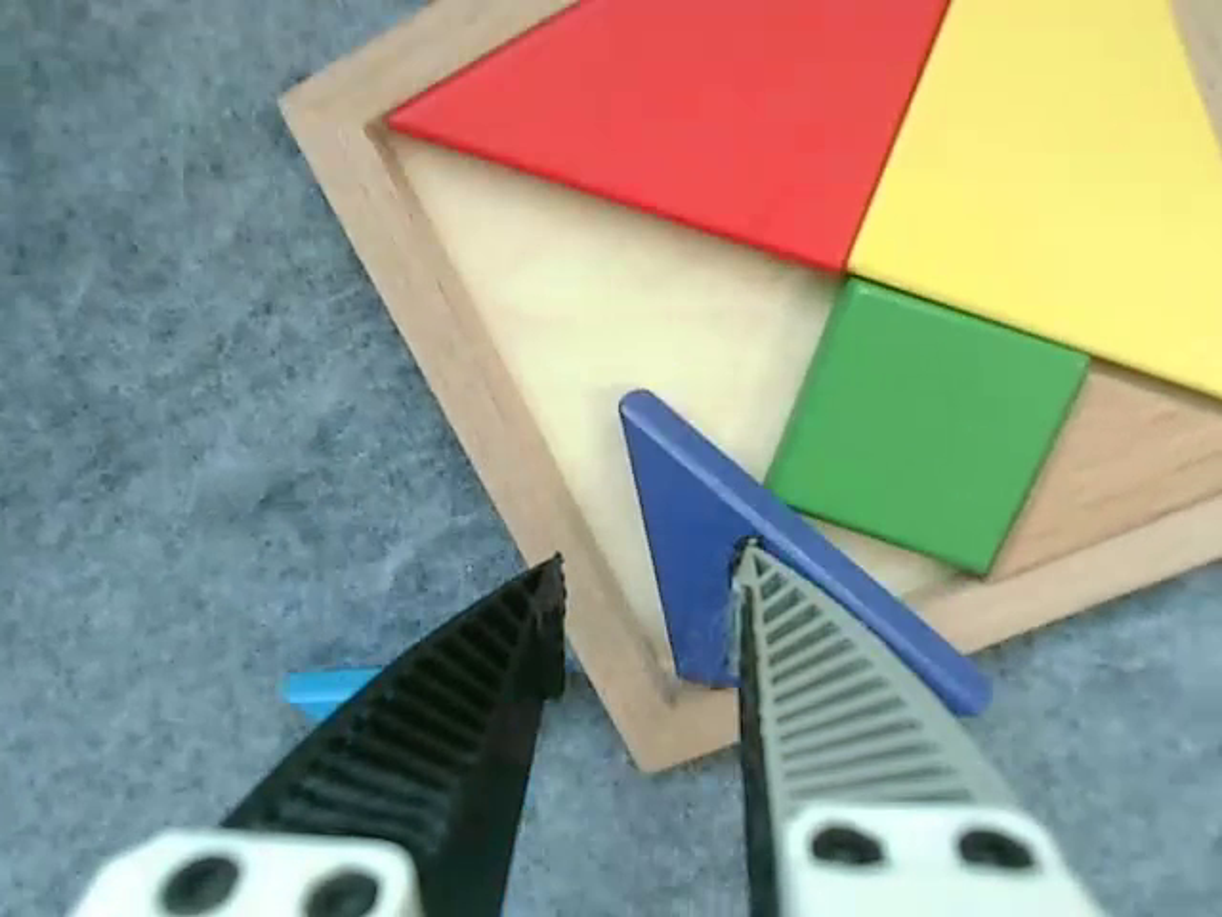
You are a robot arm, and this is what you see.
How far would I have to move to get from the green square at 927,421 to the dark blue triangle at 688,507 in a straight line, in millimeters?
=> Straight line: 36 mm.
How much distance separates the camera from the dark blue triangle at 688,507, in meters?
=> About 0.130 m from the camera.
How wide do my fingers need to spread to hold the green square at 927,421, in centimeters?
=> roughly 3.5 cm
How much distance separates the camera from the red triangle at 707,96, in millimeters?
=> It's about 117 mm away.
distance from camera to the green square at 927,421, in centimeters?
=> 12.4 cm or so.
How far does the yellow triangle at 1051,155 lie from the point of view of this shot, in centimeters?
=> Roughly 11.4 cm from the viewpoint.
